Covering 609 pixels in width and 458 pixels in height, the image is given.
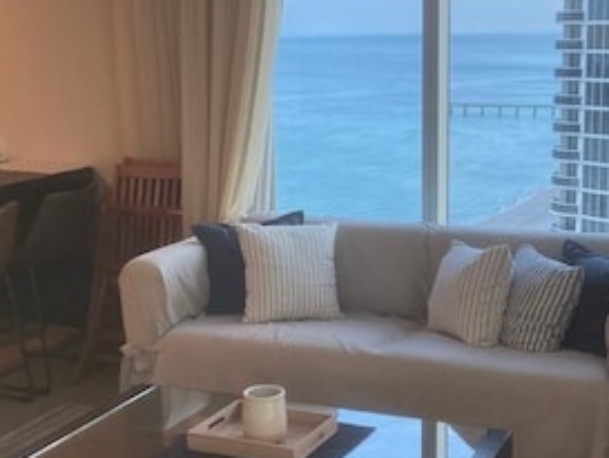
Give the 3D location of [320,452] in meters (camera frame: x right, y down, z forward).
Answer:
(0.05, 0.64, 2.94)

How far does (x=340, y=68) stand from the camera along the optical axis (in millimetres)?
4586

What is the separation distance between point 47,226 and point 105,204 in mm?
428

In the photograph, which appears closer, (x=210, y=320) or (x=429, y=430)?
(x=429, y=430)

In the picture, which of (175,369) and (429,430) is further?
(175,369)

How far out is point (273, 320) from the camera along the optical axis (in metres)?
3.90

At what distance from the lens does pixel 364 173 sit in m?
4.61

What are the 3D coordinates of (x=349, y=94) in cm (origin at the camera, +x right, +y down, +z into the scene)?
(20, -60, 458)

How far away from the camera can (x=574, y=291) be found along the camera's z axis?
11.5ft

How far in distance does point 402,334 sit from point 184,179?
138 centimetres

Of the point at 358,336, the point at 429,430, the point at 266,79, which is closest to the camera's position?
the point at 429,430

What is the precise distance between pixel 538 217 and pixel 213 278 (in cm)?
141

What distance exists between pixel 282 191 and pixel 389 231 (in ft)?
2.54

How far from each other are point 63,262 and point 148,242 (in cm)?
47

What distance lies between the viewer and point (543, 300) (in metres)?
3.50

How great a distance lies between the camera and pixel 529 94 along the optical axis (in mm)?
4245

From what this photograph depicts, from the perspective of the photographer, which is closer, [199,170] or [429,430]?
[429,430]

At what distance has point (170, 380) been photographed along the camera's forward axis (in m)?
3.86

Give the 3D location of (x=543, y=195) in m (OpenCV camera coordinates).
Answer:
(1.02, -0.14, 4.29)

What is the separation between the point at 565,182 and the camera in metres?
4.24

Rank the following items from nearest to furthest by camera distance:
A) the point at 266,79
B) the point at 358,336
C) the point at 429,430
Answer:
the point at 429,430, the point at 358,336, the point at 266,79

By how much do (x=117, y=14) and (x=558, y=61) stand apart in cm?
201

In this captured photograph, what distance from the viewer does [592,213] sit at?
13.8 feet
